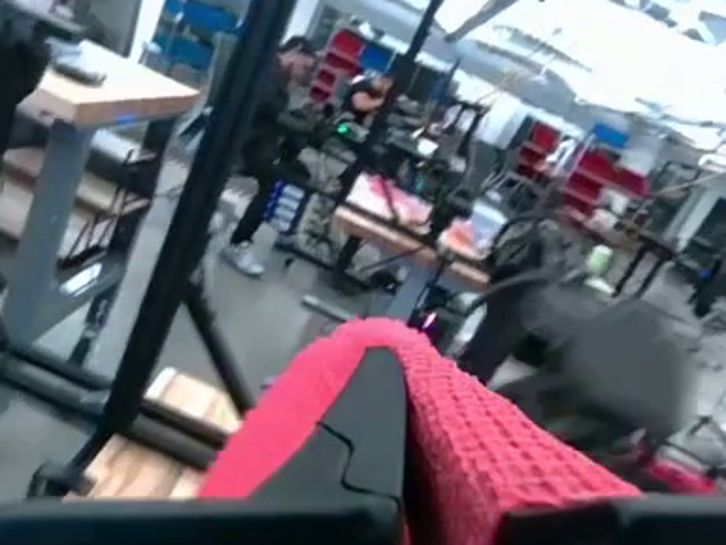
Not the pixel distance, the real one: how far is point column 696, row 129 from point column 611, row 42?
Answer: Measured in 3D, the distance from point column 696, row 129 to point column 611, row 42 is 0.9 meters.
What depth does the camera see point column 615, row 195 at?
Answer: Point column 615, row 195 lies at roughly 5.1 meters from the camera.
Point column 615, row 195 to point column 693, row 176, how far?
Answer: In the real scene, point column 615, row 195 and point column 693, row 176 are separated by 0.6 meters, point to point.
Along the viewing direction, how far away is point column 611, row 121?
Answer: Point column 611, row 121 is at a depth of 5.0 meters.
What's the distance from my viewpoint to point column 611, row 131?
Answer: The distance between the camera and point column 611, row 131 comes out to 5.0 meters.
So how far is point column 611, row 131 from point column 689, row 65?
Answer: The real-world distance between point column 611, row 131 and point column 689, row 65 is approximately 0.7 meters.
Does point column 611, row 42 lie beyond 3 meters of the camera? Yes or no?
Answer: Yes
